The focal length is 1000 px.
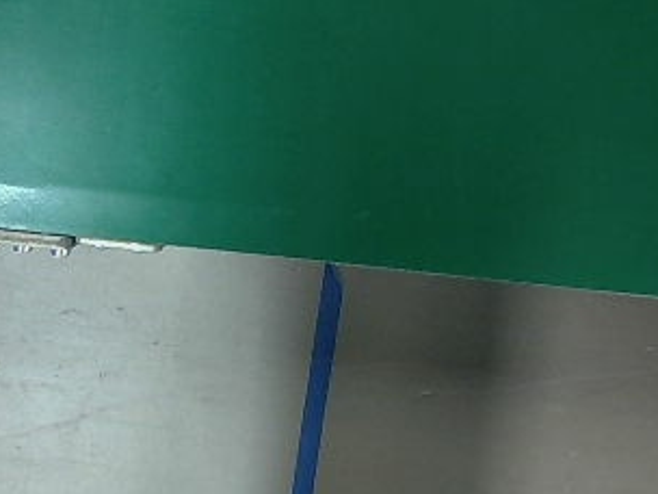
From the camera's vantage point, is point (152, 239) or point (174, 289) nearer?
point (152, 239)

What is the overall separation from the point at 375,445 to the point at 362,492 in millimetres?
24

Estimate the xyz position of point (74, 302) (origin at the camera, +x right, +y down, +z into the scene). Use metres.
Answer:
(-0.117, 0.025, 0.456)

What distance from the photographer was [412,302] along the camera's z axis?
46.6cm

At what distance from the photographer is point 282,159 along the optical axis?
15.09 inches

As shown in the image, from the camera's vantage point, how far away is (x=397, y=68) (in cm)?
38.2

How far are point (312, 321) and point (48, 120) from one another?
0.513 feet

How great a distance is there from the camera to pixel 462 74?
0.384 metres

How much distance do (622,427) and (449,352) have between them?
9.1cm

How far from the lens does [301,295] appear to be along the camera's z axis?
1.517 ft

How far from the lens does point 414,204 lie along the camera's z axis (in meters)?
0.389

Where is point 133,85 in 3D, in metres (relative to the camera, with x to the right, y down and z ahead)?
(-0.074, -0.061, 0.376)

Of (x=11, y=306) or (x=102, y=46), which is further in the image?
(x=11, y=306)

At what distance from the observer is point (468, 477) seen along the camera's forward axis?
48.1 centimetres

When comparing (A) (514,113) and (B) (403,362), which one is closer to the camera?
(A) (514,113)

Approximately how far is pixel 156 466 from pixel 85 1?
8.66 inches

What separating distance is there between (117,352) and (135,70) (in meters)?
0.146

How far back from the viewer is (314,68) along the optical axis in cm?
38.0

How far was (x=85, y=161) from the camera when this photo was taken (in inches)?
14.90

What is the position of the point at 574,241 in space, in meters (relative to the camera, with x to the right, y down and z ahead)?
(0.095, -0.002, 0.395)

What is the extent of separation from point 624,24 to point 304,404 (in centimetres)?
21.6
